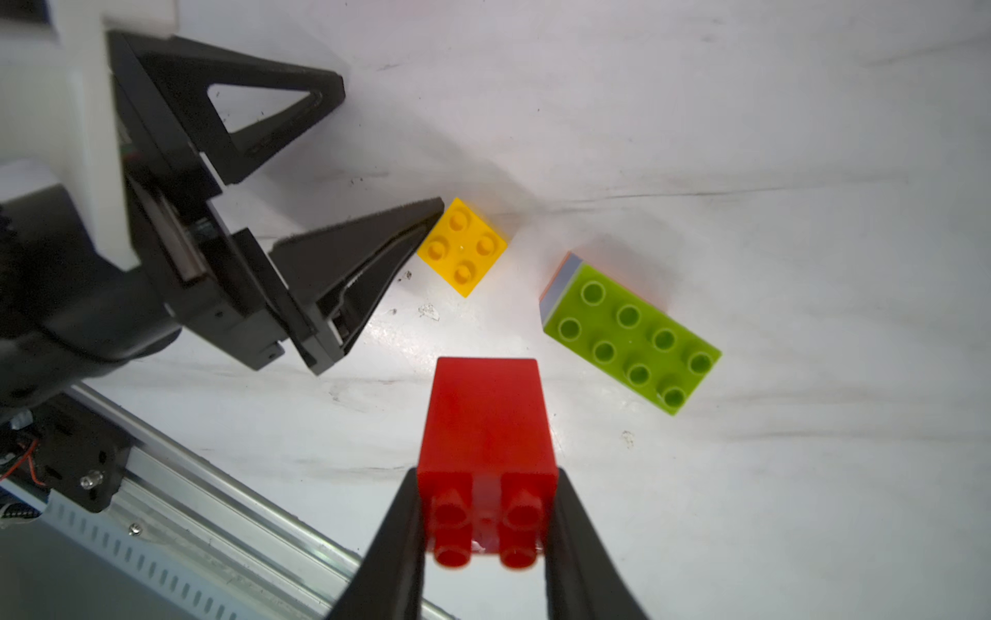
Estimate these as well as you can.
From which side of the photo should a sideways-moving cover start so that the yellow brick at pixel (x=462, y=246) stays visible longer than the green lego brick at pixel (x=624, y=337), right or left?
right
Sliding the yellow brick at pixel (x=462, y=246) straight sideways in the image until it meets the green lego brick at pixel (x=624, y=337), which direction would it travel: left or right?
right
